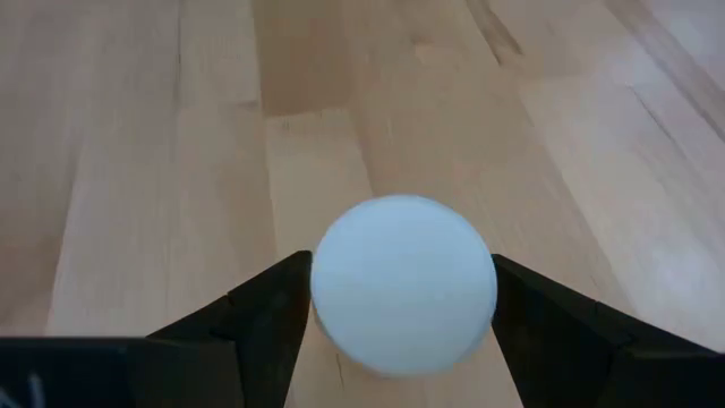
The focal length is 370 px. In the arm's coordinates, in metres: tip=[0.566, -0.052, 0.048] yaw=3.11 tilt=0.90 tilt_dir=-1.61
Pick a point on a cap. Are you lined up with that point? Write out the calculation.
Cap: pixel (403, 281)
Spot straight below the gripper: (399, 271)
Gap right in the image ≈ -0.002 m
Gap up in the image ≈ -0.012 m
Image right, in the arm's axes = (cos(yaw), sin(yaw)) = (cos(3.11), sin(3.11)) = (-1.000, 0.032)
Image up, in the arm's axes = (-sin(yaw), cos(yaw)) = (-0.032, -1.000)
Move = gap right · image right + gap up · image up = -0.002 · (-1.000, 0.032) + (-0.012) · (-0.032, -1.000) = (0.002, 0.012) m
Goal = tip + move = (0.566, -0.052) + (0.002, 0.012) = (0.568, -0.040) m
Length of the move = √(0.002² + 0.012²) = 0.012 m
Lined up (within 0.02 m)? 0.012 < 0.02, so yes
